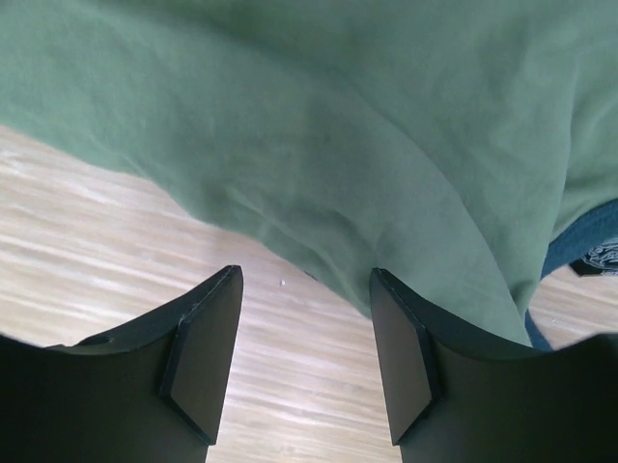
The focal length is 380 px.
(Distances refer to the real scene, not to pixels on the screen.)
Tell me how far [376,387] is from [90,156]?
0.601ft

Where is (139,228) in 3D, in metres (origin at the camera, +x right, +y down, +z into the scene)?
(-0.077, -0.001, 0.170)

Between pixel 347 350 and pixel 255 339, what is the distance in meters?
0.049

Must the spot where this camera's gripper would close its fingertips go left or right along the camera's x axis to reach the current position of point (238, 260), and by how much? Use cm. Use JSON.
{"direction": "left", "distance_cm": 3.1}

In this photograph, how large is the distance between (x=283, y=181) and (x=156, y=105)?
5.1 centimetres

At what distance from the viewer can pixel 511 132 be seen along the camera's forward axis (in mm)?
139

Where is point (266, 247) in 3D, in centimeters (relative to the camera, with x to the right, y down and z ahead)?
(-2.1, 0.8, 17.6)

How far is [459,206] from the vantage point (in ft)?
0.480

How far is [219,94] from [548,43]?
0.372 ft

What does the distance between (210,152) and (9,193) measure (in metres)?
0.099

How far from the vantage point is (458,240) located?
0.488 feet

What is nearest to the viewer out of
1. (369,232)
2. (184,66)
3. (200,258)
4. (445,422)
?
(445,422)

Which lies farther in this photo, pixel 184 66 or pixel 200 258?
pixel 200 258

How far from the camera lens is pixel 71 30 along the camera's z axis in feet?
0.404

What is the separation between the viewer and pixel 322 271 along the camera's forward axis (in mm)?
164

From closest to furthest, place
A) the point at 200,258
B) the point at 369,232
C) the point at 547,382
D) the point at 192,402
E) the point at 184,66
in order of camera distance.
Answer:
the point at 547,382 < the point at 192,402 < the point at 184,66 < the point at 369,232 < the point at 200,258

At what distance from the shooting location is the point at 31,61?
0.129m

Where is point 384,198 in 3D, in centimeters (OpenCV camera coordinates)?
(2.8, -1.2, 14.3)

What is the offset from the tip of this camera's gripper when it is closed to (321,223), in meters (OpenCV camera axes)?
(0.007, -0.021, 0.000)

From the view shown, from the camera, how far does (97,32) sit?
0.122m

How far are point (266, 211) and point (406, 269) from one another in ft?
0.199

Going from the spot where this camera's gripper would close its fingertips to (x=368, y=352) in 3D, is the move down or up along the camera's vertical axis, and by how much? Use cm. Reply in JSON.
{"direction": "down", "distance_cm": 4.7}

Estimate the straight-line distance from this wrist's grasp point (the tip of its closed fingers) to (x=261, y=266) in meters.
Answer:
0.037

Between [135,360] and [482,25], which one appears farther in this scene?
[482,25]

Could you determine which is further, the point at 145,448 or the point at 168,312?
the point at 168,312

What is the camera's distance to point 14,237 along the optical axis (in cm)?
17.1

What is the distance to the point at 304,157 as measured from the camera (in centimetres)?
13.8
